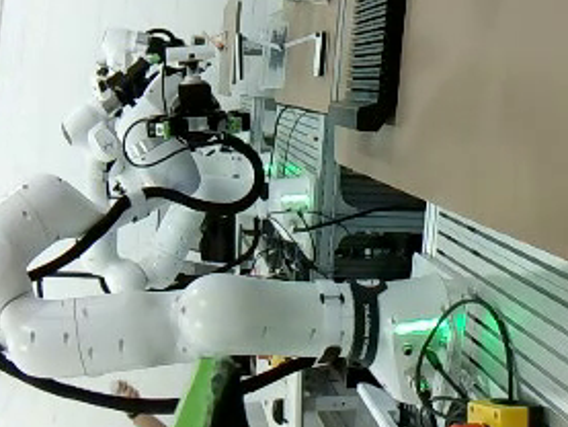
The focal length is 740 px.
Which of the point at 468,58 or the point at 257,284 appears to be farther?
the point at 257,284

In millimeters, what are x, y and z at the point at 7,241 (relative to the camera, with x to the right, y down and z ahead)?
(-413, 45, 1050)

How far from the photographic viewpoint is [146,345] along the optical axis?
1013 millimetres

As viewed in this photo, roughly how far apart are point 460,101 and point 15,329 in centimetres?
68.3

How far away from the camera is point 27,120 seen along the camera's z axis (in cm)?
533.8

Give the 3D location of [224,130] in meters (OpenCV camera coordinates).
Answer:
(-0.092, -0.124, 1.115)

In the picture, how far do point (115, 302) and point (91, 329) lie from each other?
5.3 centimetres

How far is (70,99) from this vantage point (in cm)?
535.6

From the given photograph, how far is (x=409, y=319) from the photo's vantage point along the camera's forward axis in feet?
3.42

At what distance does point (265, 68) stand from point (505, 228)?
104.69 inches

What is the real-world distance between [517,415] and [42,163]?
202.18 inches

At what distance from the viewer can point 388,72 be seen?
893 mm

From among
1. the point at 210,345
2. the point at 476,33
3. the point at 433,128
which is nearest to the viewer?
the point at 476,33

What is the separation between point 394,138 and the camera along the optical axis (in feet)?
3.00

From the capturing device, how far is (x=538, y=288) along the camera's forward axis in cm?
81.9

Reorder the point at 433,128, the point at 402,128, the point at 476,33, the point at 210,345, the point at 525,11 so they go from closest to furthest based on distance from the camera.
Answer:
the point at 525,11 → the point at 476,33 → the point at 433,128 → the point at 402,128 → the point at 210,345

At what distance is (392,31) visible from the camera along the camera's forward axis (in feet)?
2.90

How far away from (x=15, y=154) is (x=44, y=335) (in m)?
4.76

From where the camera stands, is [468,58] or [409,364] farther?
[409,364]

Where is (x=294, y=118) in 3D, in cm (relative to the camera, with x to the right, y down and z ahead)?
(3.4, -34.4, 266.6)

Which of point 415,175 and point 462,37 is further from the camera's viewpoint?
point 415,175

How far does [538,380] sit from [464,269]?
24.3 centimetres

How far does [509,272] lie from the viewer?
0.90m
